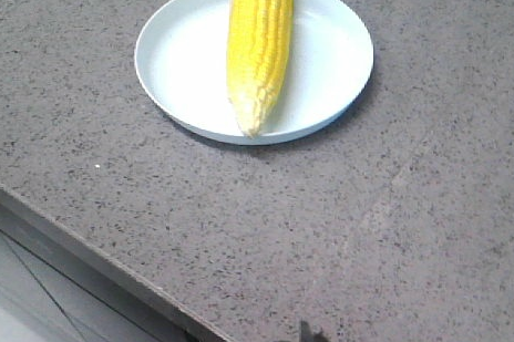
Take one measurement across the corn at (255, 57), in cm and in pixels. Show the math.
Physical size ~ 4.6 cm
Edges: (226, 55), (289, 60)
Size in the image = sqrt((289 - 226)**2 + (60 - 55)**2) = 63 px
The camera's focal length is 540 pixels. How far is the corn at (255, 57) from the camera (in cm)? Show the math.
Depth = focal length * physical size / size in the image = 540 * 4.6 / 63 = 39.4 cm
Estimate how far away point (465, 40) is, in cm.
46.9
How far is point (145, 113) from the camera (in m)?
0.415
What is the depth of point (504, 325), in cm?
32.7
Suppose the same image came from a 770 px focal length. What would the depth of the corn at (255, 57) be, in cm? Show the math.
Depth = focal length * physical size / size in the image = 770 * 4.6 / 63 = 56.2 cm
